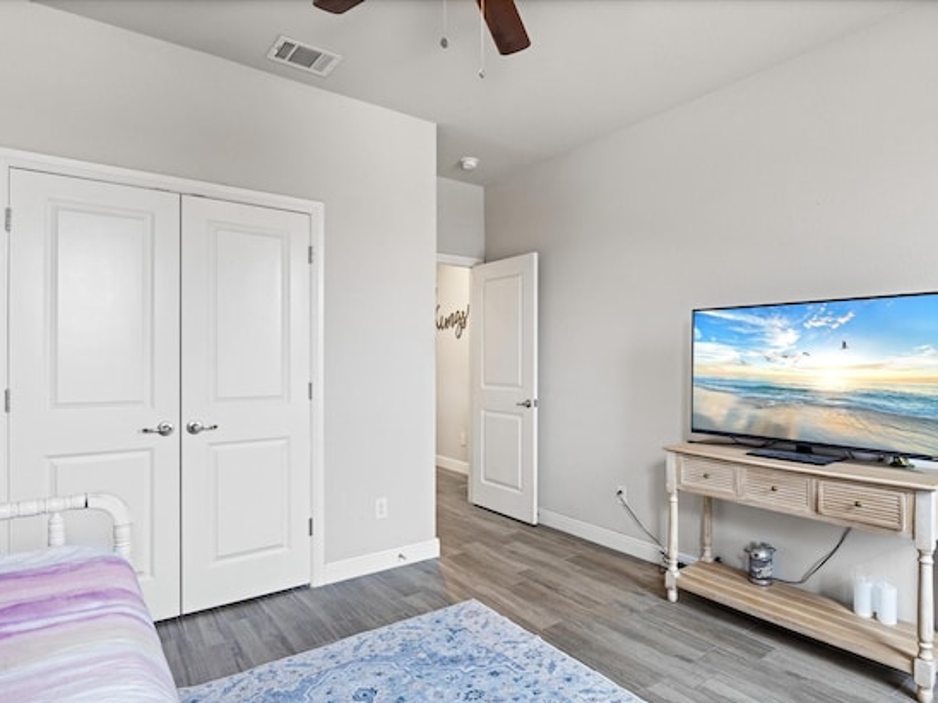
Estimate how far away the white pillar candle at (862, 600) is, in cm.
249.6
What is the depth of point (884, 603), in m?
2.426
